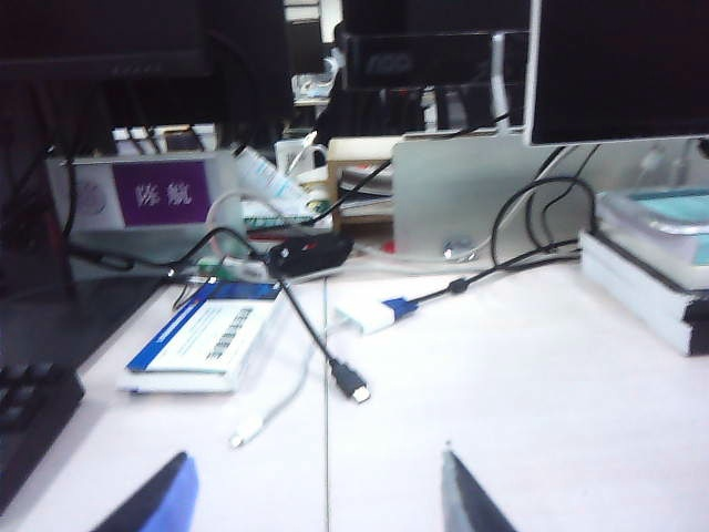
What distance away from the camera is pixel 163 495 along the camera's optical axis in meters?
0.080

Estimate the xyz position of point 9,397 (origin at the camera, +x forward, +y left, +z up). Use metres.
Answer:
(0.368, 0.259, -0.095)

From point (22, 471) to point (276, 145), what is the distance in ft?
2.827

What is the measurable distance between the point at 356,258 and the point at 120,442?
1.279 ft

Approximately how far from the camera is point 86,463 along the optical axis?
0.359m

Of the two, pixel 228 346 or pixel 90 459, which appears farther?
pixel 228 346

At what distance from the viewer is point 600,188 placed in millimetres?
617

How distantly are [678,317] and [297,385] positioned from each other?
34.6cm

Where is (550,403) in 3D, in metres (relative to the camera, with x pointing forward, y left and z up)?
(0.395, -0.146, -0.107)

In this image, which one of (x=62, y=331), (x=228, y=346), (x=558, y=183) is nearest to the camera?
(x=228, y=346)

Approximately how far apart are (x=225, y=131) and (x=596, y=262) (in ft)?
1.696

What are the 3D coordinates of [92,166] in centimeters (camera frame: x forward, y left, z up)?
(60.3, 32.4, 12.0)

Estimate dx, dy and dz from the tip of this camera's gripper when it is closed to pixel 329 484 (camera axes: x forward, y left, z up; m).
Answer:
(0.235, 0.013, -0.104)

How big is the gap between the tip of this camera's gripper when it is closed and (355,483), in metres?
0.256

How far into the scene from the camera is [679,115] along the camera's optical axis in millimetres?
470

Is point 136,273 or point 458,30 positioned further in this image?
point 458,30

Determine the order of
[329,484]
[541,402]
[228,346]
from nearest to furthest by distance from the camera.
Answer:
[329,484], [541,402], [228,346]

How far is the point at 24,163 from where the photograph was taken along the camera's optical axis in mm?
529

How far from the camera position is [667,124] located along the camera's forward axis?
47.2 cm

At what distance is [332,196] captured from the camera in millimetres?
718

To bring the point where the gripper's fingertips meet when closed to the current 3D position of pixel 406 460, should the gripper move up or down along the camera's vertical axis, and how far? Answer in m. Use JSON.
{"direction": "down", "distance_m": 0.095}

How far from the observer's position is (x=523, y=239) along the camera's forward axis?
66.7 centimetres

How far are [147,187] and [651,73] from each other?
552 mm

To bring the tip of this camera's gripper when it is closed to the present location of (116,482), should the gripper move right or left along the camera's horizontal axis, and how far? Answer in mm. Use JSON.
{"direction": "left", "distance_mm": 157}

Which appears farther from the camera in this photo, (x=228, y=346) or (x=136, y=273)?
(x=136, y=273)

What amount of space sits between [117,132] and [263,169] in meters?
0.198

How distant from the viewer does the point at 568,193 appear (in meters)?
0.642
